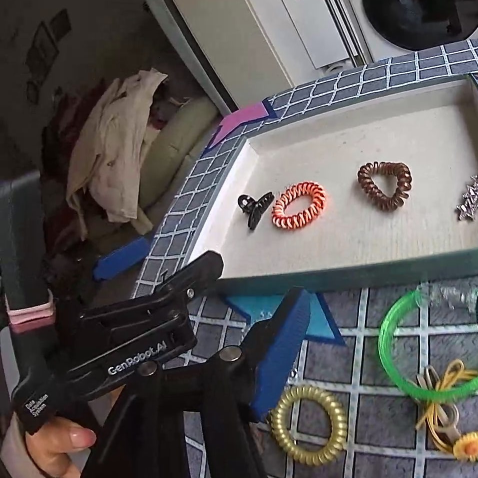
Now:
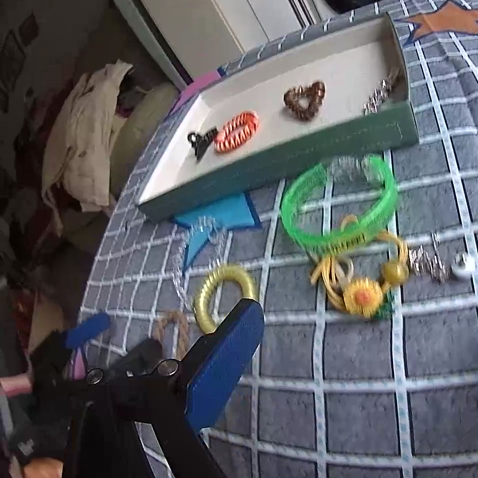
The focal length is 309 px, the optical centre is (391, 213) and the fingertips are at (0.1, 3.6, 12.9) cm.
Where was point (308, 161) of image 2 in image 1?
[400, 278]
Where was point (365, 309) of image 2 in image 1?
[472, 456]
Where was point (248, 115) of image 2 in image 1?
[313, 187]
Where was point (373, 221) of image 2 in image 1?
out of view
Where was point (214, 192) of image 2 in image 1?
[280, 287]
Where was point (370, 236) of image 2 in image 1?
out of view
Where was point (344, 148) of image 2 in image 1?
[445, 271]
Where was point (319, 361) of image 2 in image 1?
out of view
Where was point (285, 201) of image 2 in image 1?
[382, 334]
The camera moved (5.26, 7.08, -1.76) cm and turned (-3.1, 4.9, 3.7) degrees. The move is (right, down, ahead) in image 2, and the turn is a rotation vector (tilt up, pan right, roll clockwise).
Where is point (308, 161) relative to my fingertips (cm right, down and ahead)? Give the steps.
Match in image 1: (400, 278)
Lens distortion: small
Corrected for the turn = (400, 278) rotated by (3.1, -4.9, -3.7) degrees = (377, 261)
Parallax in y = 261 − 161 = 100 px
Pixels from centre = 261 − 213 = 48 px
Depth = (focal length × move down − pixels from centre × move ahead) ÷ parallax = (309 × 7.08 − 48 × (-1.76)) ÷ 100 = (2187.72 − (-84.48)) ÷ 100 = 2272.2 ÷ 100 = 22.7 cm
Right of the camera ≈ -6.4 cm
Down from the camera ≈ -4.0 cm
Offset = (right, down, depth) − fingertips = (-6.4, -4.0, 22.7) − (0.1, 3.6, 12.9) = (-6.5, -7.6, 9.8) cm
Between the fingers? no
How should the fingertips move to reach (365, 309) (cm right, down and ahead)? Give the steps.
Match in image 1: (472, 456)
Lens distortion: too large to triangulate
Depth ≈ 14.7 cm
Right of the camera = (x − centre x) × depth ÷ focal length = (365 − 391) × 14.7 ÷ 309 = -1.2 cm
Down from the camera = (y − centre y) × depth ÷ focal length = (309 − 213) × 14.7 ÷ 309 = 4.6 cm
Offset = (right, down, depth) − fingertips = (-1.2, 4.6, 14.7) − (0.1, 3.6, 12.9) = (-1.3, 1.0, 1.8) cm
Between the fingers? maybe
